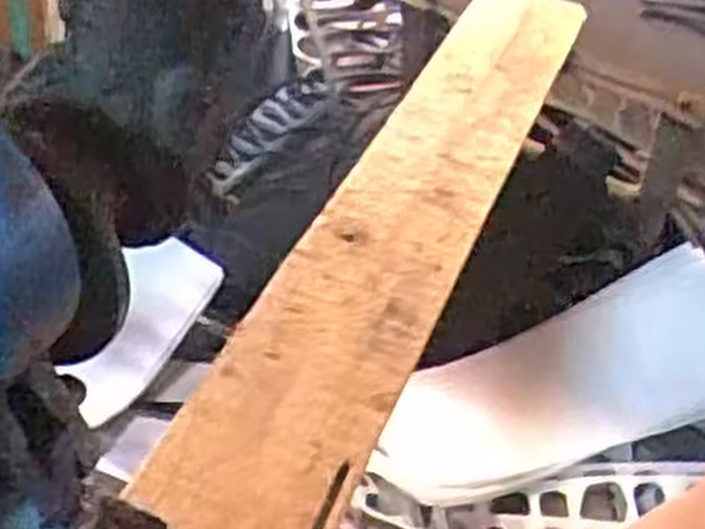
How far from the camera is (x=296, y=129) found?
191.7cm

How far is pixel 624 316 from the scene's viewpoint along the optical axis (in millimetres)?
1688

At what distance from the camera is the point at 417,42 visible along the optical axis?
205.5 centimetres

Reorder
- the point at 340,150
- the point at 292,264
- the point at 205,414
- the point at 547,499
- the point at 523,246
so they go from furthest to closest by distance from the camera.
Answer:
the point at 340,150 > the point at 523,246 > the point at 547,499 > the point at 292,264 > the point at 205,414

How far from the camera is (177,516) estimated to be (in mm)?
836

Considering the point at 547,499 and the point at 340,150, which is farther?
the point at 340,150

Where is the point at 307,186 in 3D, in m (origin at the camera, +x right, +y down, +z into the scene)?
(-0.085, -0.146, 1.942)

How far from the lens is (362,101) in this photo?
6.476 ft

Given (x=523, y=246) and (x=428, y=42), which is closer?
(x=523, y=246)

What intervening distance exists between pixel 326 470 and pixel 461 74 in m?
0.759

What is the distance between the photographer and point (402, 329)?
1.041m

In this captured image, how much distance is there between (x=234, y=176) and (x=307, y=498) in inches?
41.38

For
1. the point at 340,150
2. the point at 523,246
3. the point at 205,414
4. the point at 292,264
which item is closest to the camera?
the point at 205,414

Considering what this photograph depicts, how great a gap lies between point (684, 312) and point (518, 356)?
0.288 metres

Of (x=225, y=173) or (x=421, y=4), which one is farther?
(x=421, y=4)

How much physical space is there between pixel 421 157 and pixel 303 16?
3.032 ft

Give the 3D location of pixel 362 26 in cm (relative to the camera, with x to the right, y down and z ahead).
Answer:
(2.1, -49.0, 212.8)

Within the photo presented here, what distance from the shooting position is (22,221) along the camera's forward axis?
0.365m

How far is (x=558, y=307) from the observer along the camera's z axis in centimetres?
180.1

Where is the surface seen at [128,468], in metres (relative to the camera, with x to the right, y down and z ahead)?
(-0.360, 0.328, 1.644)

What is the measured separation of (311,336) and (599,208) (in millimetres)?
894

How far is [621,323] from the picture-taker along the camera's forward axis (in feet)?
5.526

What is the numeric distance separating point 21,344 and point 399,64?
1.695m
